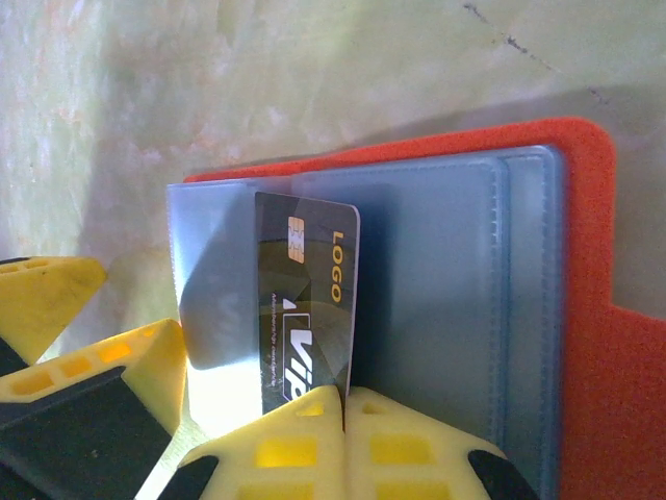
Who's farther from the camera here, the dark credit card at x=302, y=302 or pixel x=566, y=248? the dark credit card at x=302, y=302
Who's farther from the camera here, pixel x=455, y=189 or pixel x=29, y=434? pixel x=29, y=434
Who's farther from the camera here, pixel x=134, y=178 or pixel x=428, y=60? pixel x=134, y=178
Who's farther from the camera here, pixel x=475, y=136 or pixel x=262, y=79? pixel x=262, y=79
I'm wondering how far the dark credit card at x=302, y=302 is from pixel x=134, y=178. about 0.138 m
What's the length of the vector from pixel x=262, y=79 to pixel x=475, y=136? about 0.075 m
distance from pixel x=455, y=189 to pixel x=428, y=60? about 0.035 m
